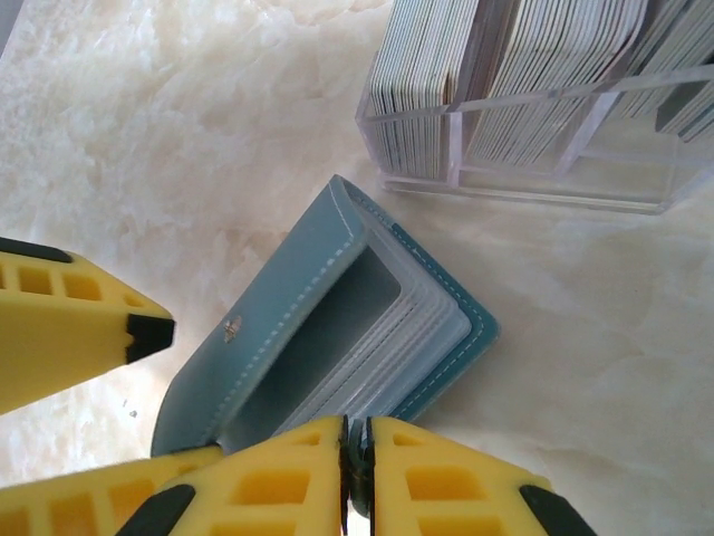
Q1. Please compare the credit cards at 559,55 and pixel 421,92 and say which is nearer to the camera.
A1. The credit cards at 559,55, I think.

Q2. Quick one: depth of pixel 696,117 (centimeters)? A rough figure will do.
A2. That's 9 centimeters.

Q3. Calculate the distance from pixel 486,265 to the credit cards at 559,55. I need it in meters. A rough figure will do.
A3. Close to 0.07 meters.

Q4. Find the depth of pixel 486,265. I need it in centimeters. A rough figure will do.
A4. The depth is 14 centimeters.

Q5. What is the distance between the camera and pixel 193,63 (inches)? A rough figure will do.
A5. 10 inches, roughly.

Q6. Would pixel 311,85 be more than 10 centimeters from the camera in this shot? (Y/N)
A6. Y

